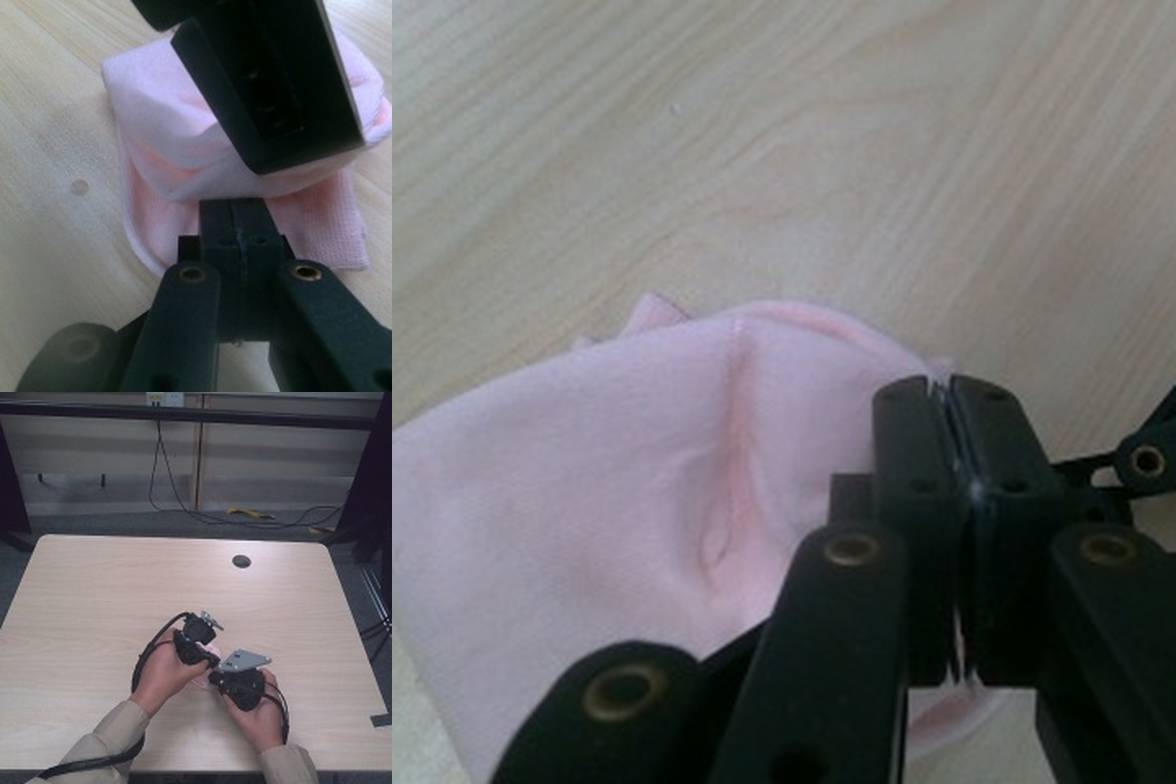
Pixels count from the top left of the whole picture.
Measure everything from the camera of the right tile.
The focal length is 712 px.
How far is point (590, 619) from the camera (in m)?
0.115
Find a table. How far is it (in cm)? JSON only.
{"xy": [668, 161], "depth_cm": 16.3}
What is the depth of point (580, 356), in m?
0.123
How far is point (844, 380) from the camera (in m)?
0.129
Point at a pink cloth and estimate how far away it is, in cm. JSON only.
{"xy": [603, 524], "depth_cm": 12.0}
